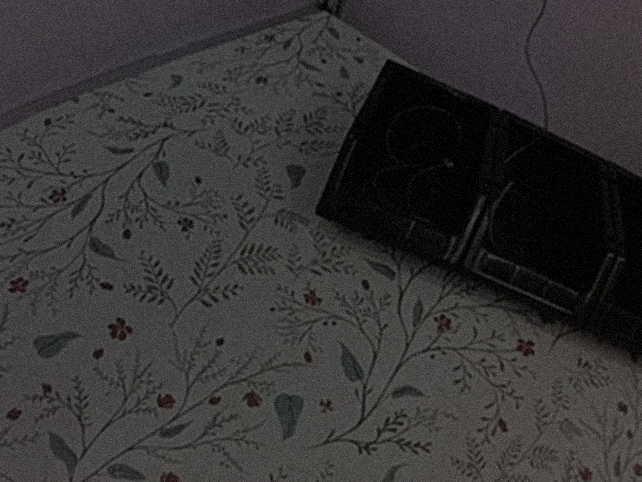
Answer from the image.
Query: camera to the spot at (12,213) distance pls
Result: around 0.411 m
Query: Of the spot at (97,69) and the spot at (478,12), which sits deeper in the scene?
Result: the spot at (478,12)
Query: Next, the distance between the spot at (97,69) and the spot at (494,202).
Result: around 0.408 m
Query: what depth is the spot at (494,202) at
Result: around 0.445 m
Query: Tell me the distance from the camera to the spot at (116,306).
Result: around 0.388 m
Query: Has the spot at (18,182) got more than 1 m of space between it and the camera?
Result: no
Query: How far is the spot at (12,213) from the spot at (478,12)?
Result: around 0.571 m
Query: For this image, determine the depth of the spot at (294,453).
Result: around 0.355 m
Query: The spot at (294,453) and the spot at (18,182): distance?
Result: around 0.300 m
